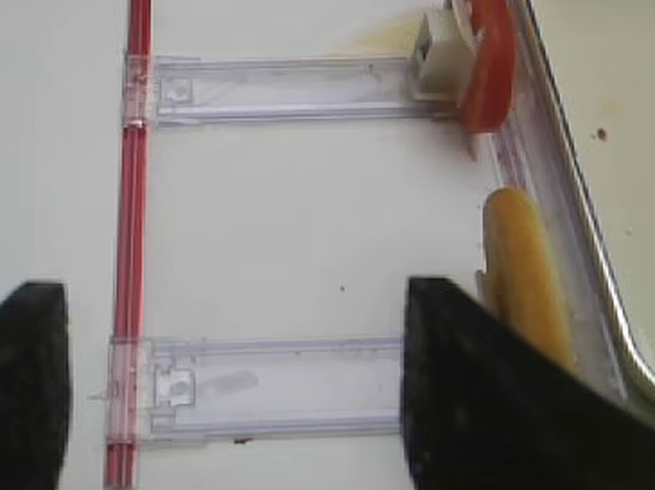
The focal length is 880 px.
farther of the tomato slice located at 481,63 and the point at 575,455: The tomato slice located at 481,63.
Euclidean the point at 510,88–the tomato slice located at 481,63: 0.015 m.
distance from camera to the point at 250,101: 0.402 m.
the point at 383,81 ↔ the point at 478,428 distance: 0.333 m.
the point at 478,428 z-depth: 0.095 m.
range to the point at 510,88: 0.360 m.
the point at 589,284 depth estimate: 0.371 m.
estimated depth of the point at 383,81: 0.414 m.
